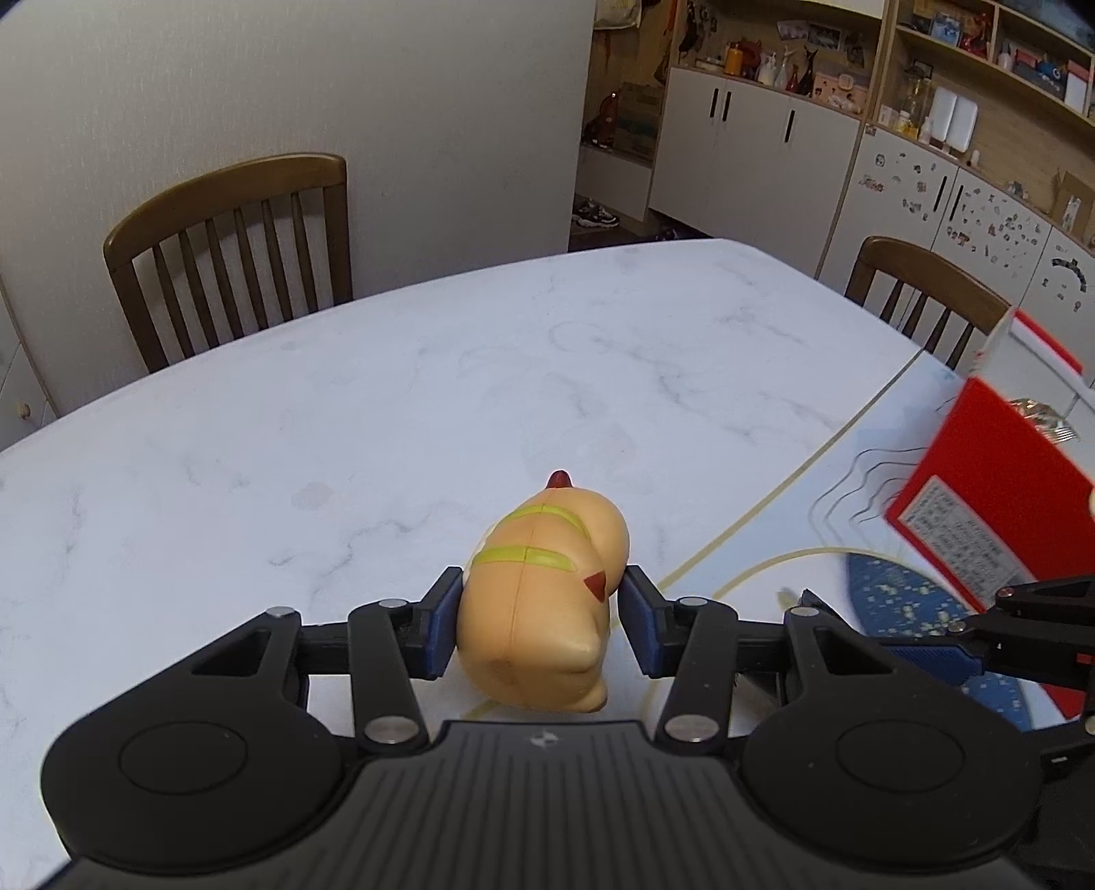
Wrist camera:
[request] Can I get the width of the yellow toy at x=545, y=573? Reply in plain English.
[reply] For the yellow toy at x=545, y=573, the width is 37 mm.
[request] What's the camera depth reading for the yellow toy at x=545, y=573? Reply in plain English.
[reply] The yellow toy at x=545, y=573 has a depth from the camera of 126 mm.
